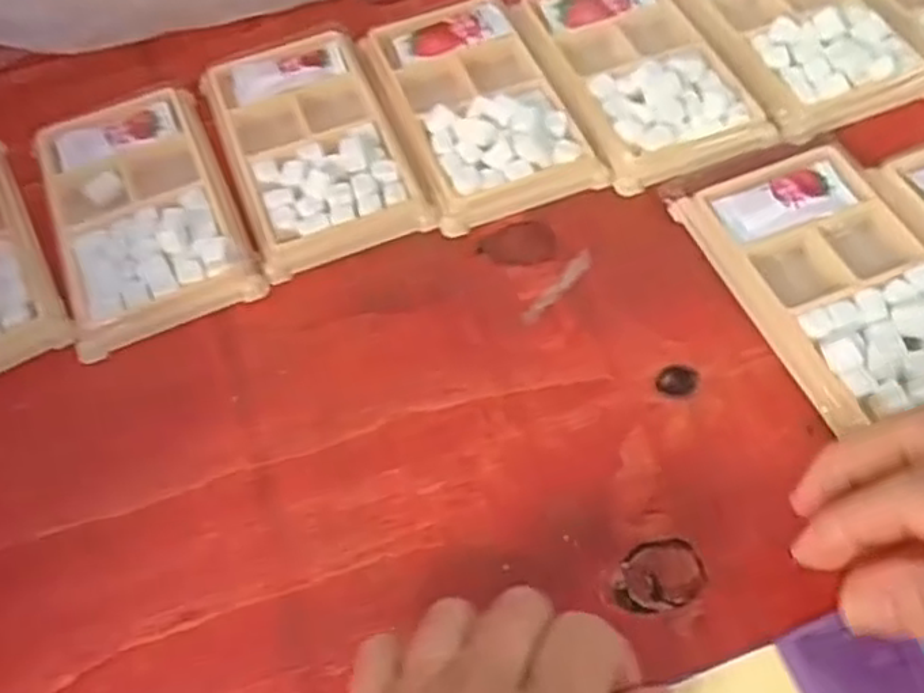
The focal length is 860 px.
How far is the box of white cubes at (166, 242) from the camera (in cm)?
39.0
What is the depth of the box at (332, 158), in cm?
40.3
